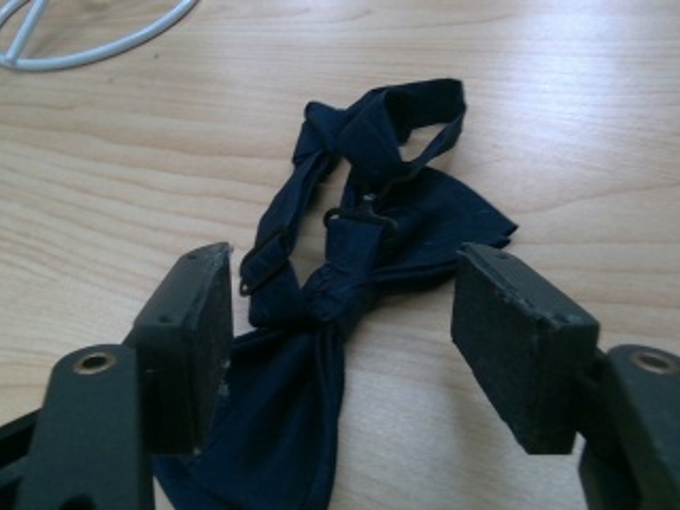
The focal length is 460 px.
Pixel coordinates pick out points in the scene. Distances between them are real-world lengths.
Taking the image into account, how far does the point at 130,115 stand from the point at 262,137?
0.068 meters

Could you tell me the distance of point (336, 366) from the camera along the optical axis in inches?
3.97

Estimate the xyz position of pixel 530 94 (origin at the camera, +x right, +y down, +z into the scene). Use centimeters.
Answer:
(7.2, -6.1, 18.0)

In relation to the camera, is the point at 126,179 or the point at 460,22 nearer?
the point at 126,179

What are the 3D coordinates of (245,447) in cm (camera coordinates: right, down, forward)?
(-1.9, 3.9, 9.3)

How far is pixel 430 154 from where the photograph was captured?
0.135 metres

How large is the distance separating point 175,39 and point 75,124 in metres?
0.073

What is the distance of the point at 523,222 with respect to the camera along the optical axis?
5.74 inches

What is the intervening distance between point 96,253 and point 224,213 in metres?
0.047

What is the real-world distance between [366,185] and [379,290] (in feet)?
0.115

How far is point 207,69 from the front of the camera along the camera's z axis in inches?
8.53

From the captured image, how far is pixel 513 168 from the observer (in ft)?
0.522

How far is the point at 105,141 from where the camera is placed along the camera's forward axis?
0.192 m

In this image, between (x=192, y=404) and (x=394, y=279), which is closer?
(x=192, y=404)

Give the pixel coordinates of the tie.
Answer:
(358, 264)

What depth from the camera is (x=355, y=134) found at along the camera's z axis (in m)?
0.135

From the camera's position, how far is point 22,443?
6.1 cm

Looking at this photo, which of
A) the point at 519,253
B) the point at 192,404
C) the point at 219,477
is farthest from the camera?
the point at 519,253
